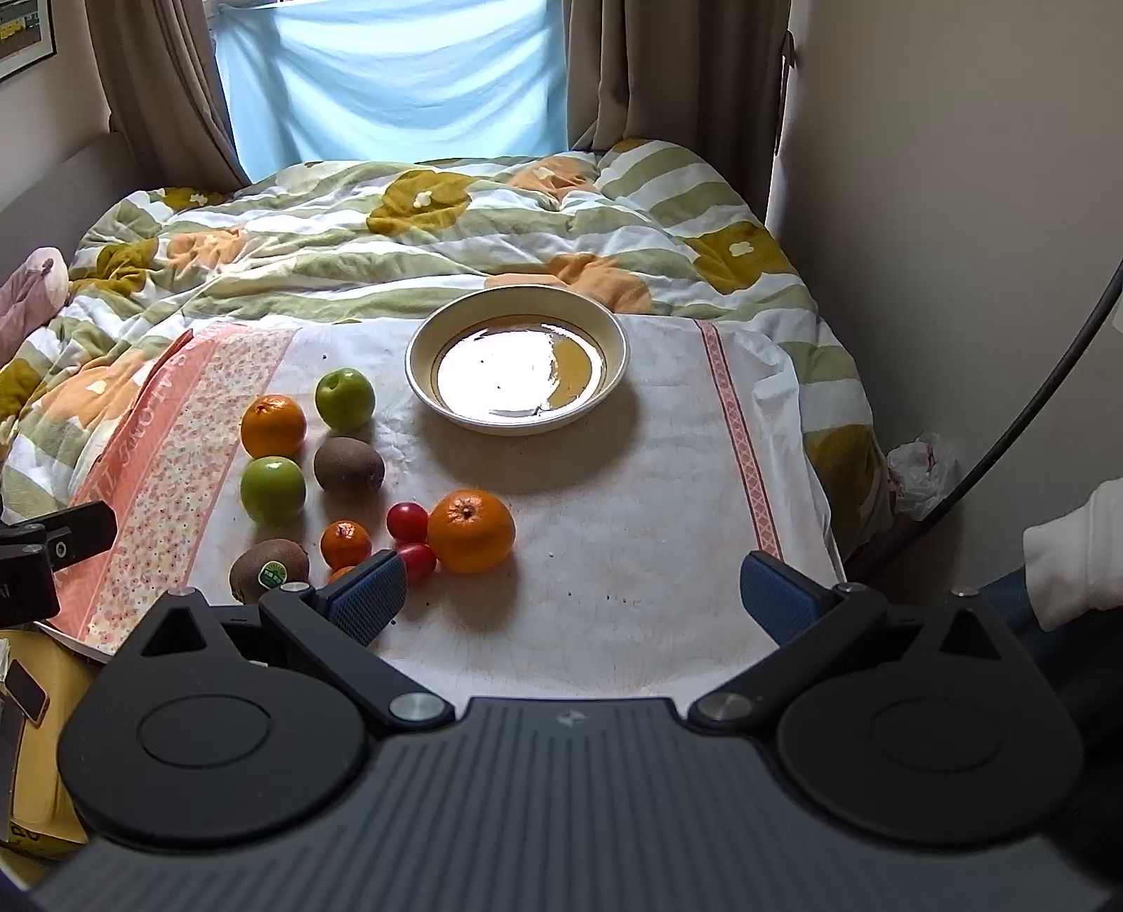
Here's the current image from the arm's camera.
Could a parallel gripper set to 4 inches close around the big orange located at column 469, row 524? Yep.
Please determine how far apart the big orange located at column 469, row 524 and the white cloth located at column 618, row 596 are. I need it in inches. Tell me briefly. Around 4.3 inches, point to point.
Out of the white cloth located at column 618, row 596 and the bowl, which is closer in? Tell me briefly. The white cloth is closest.
